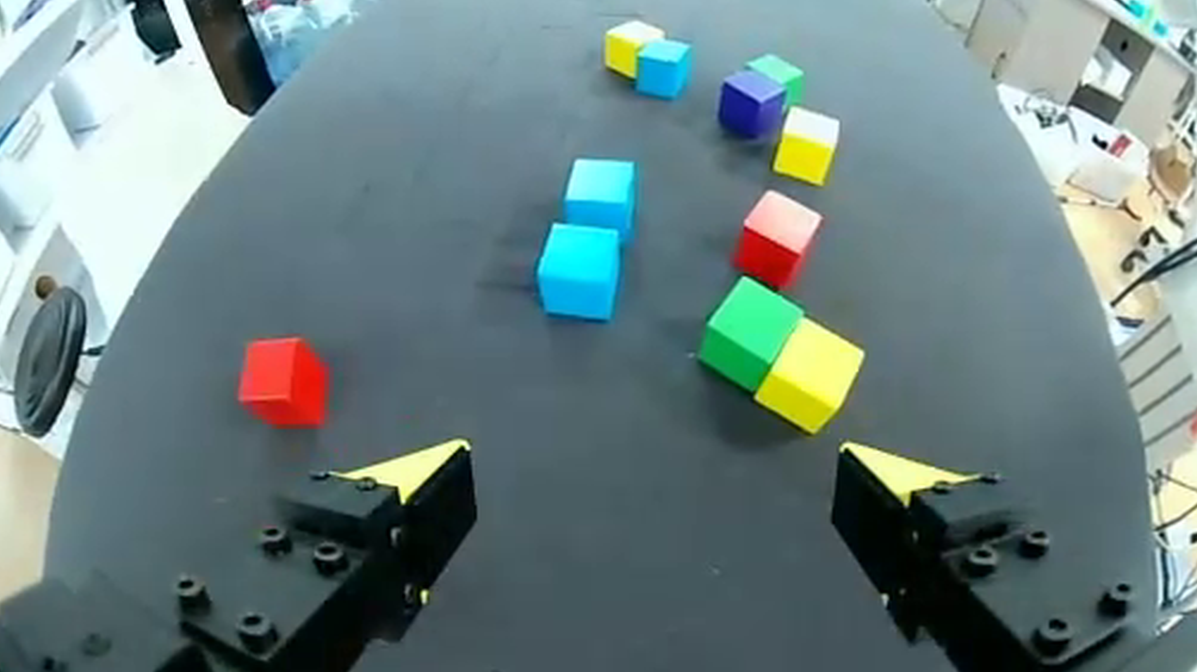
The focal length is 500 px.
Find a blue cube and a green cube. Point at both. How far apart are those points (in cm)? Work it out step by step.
Blue cube: at (578, 263), depth ≈ 21.0 cm
Green cube: at (754, 322), depth ≈ 19.7 cm
Offset across the image ≈ 7.6 cm
Depth offset = 21.0 − 19.7 = 1.3 cm
Straight-line distance = √(offset across the image² + depth offset²) = √(7.6² + 1.3²) = 7.7 cm
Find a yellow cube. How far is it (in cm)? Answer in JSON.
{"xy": [807, 387], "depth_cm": 18.0}
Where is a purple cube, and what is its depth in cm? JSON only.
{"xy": [749, 96], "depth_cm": 29.2}
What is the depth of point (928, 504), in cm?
6.9
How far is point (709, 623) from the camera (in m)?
0.15
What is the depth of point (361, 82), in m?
0.35
